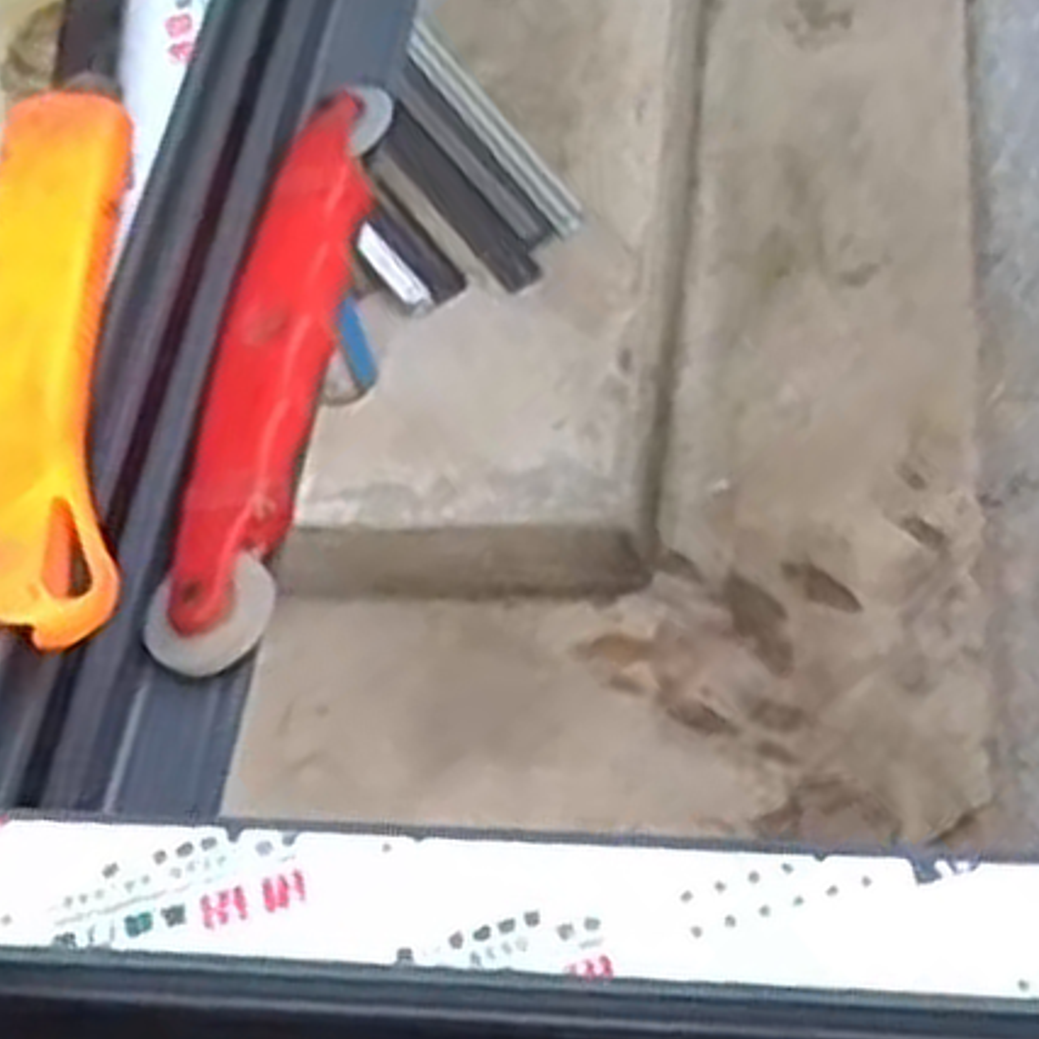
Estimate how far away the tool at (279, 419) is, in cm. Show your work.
Edge pixels: (346, 93), (194, 679)
Actual span parallel to the image plane: about 16.4 cm
Apparent span = sqrt((346 - 194)^2 + (679 - 93)^2) = 605 px
Focal length: about 1810 px
Distance from the camera = focal length * actual span / apparent span = 1810 * 16.4 / 605 = 49.1 cm
